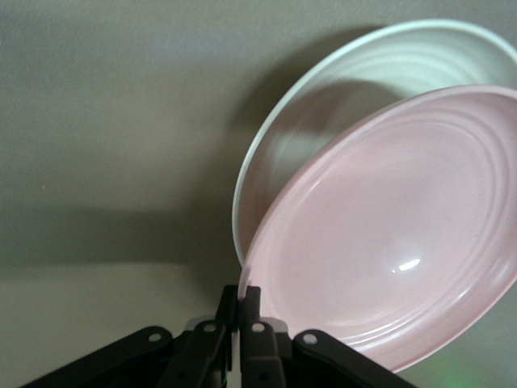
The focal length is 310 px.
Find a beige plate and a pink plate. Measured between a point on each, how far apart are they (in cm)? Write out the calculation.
Beige plate: pixel (339, 90), depth ≈ 16.9 cm
Pink plate: pixel (387, 235), depth ≈ 18.2 cm
Difference across the image ≈ 8.6 cm
Depth difference = 18.2 - 16.9 = 1.3 cm
Total distance = √(difference across the image² + depth difference²) = √(8.6² + 1.3²) = 8.7 cm
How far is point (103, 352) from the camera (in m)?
0.10
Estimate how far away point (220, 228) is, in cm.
20.1
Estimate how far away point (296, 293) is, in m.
0.18
